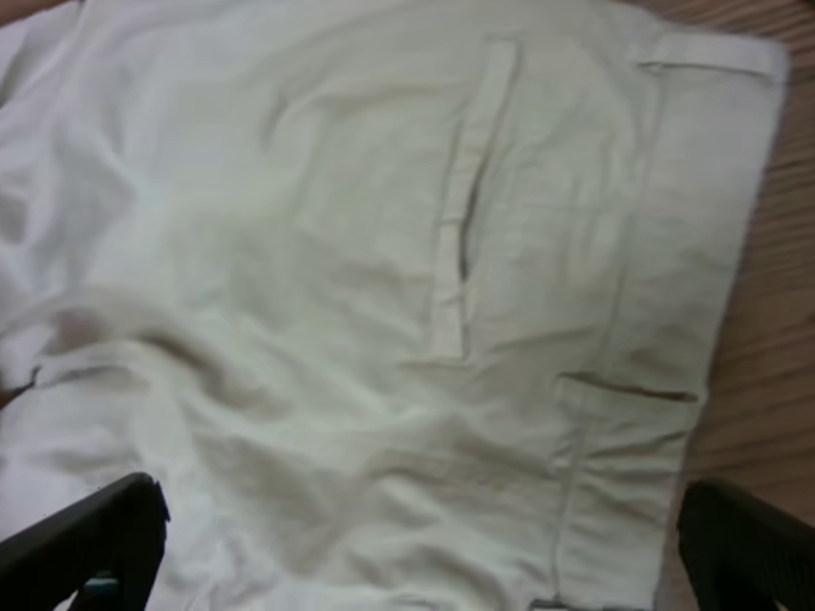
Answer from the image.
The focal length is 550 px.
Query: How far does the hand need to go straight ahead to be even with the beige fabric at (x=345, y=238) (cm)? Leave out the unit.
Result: 19.6
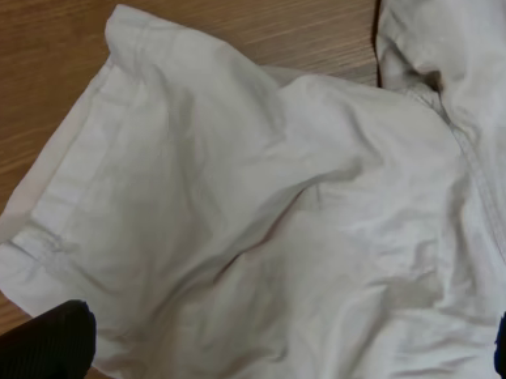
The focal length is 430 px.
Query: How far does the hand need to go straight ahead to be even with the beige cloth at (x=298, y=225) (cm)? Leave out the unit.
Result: 23.0
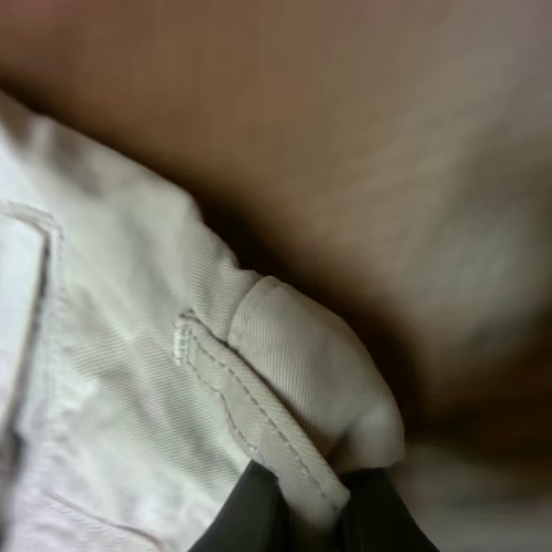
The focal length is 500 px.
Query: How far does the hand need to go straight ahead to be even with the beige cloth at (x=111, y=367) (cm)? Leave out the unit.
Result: 4.1
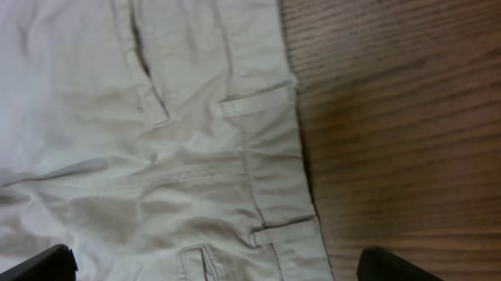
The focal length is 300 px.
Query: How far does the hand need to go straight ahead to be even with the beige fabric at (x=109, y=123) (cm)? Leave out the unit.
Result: 18.7
